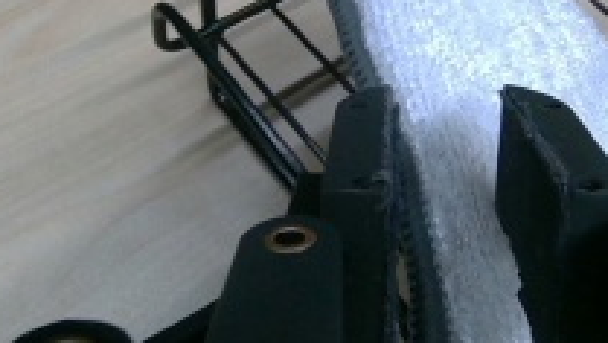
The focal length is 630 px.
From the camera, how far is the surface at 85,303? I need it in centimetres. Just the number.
16.5
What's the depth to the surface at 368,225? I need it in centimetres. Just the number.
7.6
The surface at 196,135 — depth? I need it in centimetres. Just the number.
18.8
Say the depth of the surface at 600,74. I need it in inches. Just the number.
6.2
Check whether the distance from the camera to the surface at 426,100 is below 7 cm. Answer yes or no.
No
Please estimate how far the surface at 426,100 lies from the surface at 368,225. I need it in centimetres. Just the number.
6.8
